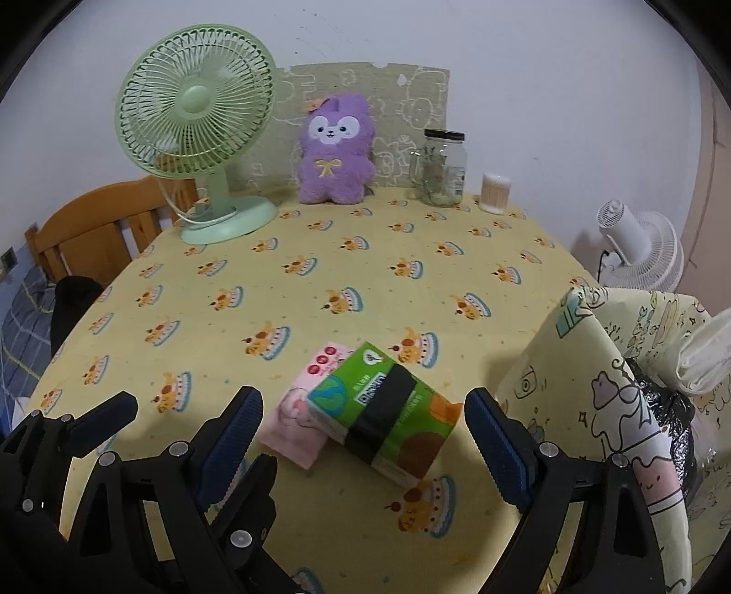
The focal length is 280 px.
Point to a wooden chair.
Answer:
[92, 229]

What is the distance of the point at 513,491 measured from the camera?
62 millimetres

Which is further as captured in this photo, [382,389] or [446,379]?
[446,379]

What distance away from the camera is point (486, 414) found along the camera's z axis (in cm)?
9.1

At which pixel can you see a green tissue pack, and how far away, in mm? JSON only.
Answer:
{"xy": [389, 411], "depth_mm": 136}

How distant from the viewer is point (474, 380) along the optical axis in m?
0.185

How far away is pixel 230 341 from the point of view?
214 mm

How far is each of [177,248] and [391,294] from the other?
13.41 inches

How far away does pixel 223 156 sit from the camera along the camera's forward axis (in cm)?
29.3

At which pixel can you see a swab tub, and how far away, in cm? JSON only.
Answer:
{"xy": [494, 192], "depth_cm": 44.0}

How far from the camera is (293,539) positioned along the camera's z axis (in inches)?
4.17

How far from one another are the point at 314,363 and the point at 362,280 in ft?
0.389

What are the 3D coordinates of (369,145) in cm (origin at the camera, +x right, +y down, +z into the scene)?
(1.1, -30.1, 43.4)

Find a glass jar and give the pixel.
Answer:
[441,167]

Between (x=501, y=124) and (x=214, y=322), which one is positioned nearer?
(x=214, y=322)

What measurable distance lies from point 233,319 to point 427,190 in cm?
39.1

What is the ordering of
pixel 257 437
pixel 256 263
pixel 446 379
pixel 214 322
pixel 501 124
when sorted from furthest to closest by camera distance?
pixel 501 124, pixel 256 263, pixel 214 322, pixel 446 379, pixel 257 437

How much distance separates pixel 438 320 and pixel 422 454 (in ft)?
0.436

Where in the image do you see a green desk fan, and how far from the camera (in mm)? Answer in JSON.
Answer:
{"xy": [197, 119], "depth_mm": 224}

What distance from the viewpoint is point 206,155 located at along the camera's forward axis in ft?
0.893

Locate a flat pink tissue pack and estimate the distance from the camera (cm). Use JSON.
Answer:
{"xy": [299, 411], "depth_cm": 15.7}

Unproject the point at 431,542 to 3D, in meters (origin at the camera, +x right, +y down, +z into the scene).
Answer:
(0.034, 0.115, 0.105)

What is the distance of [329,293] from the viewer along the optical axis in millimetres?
263
